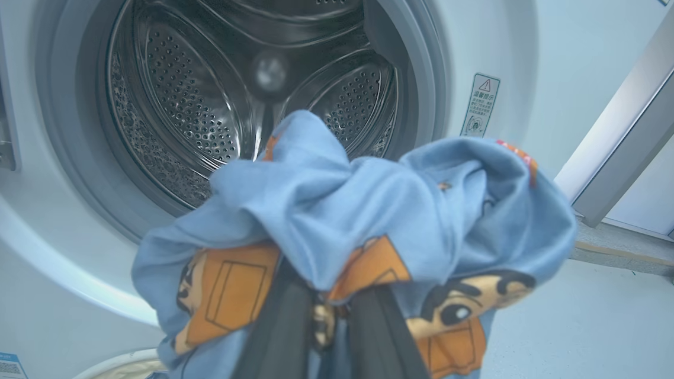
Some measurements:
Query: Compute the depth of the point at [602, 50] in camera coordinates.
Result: roughly 234 mm
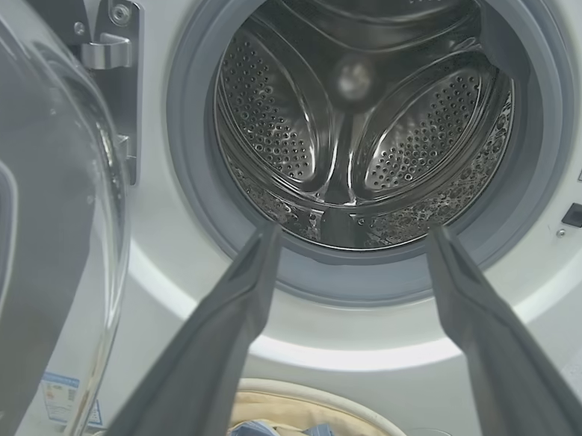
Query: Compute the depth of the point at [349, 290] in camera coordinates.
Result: roughly 388 mm
